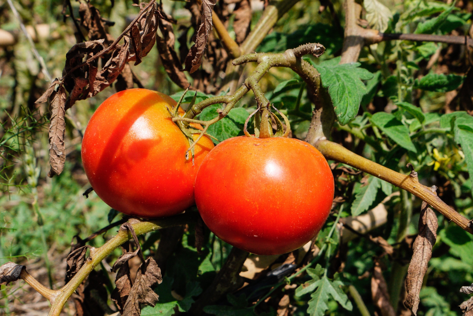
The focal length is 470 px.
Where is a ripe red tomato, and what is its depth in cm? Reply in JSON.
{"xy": [265, 193], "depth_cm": 24.0}
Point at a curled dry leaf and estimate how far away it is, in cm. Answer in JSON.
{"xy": [57, 133], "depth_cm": 27.3}
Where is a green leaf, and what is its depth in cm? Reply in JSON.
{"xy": [344, 86], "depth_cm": 29.2}
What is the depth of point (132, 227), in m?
0.262
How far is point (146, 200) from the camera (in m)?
0.265
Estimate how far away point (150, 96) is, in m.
0.275
